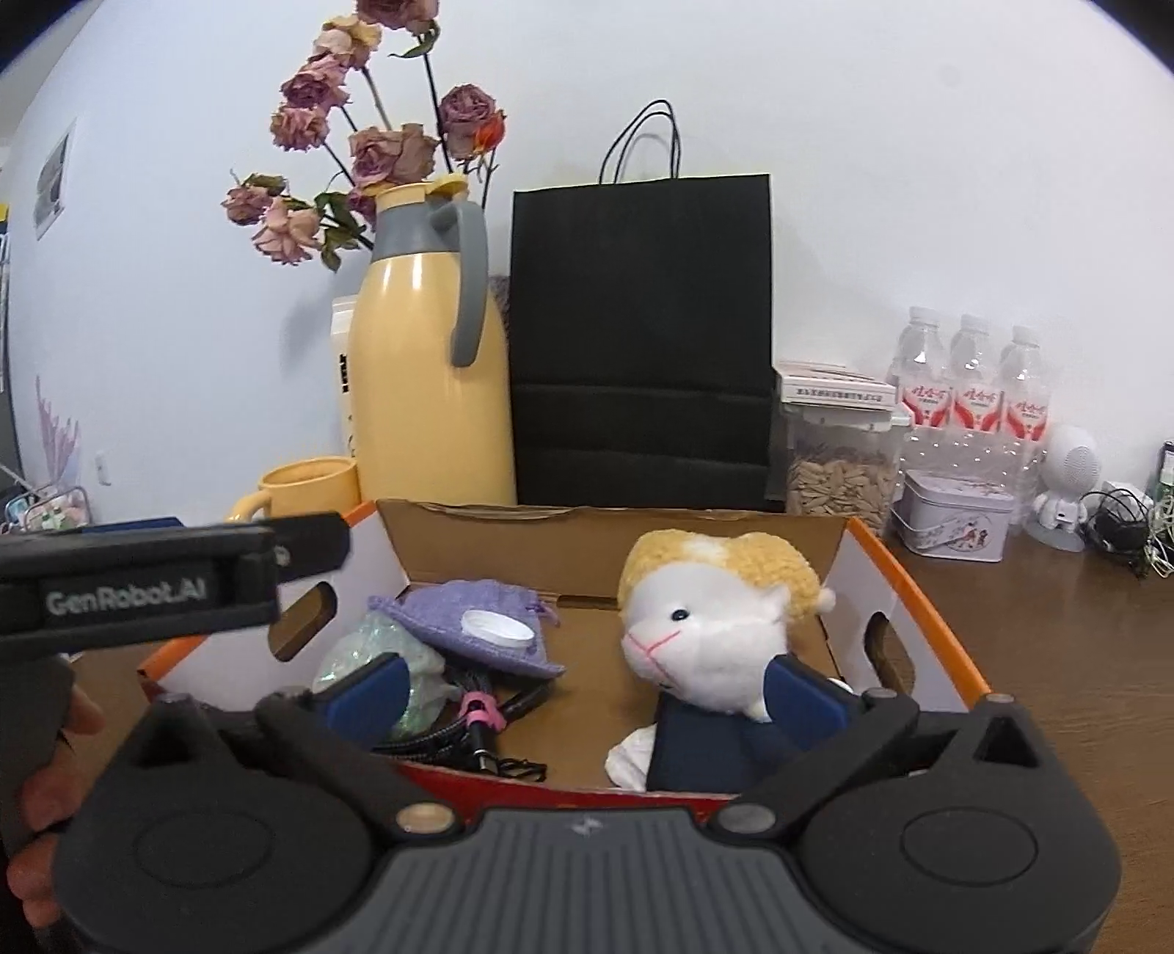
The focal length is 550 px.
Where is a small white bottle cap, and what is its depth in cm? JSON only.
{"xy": [507, 630], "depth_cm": 29.3}
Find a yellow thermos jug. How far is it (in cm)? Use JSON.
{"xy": [425, 349], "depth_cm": 38.0}
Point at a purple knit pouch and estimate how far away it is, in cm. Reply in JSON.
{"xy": [470, 594], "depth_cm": 34.3}
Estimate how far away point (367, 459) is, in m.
0.423
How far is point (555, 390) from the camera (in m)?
0.509
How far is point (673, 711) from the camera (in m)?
0.207
